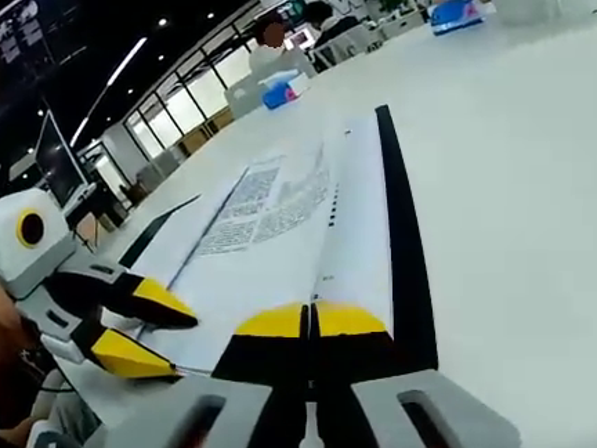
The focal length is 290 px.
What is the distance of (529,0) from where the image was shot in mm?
235

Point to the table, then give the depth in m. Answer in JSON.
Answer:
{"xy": [557, 170], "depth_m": 0.103}

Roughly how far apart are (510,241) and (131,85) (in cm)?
647.2

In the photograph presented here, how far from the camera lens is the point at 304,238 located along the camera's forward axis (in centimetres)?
19.1

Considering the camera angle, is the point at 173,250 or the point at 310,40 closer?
the point at 173,250

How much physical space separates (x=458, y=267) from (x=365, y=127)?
8.98 inches

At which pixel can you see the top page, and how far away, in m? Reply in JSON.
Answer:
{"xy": [281, 217], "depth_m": 0.234}

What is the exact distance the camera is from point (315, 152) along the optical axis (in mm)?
323

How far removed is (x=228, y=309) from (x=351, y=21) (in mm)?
2269

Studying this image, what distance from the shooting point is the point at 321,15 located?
1.859m

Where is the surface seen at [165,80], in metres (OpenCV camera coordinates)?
(-2.745, -2.776, 4.913)

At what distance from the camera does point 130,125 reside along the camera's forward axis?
5.158m

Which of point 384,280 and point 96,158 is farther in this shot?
point 96,158

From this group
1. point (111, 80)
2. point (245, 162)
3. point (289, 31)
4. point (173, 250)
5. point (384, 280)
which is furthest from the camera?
point (111, 80)

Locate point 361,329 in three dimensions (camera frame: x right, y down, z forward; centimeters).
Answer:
(2.0, 3.5, 8.9)

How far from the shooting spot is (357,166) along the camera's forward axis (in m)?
0.244

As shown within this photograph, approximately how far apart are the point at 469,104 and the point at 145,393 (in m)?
0.335

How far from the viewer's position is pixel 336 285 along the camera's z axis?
0.144m

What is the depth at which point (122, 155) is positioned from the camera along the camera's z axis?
5.249 m
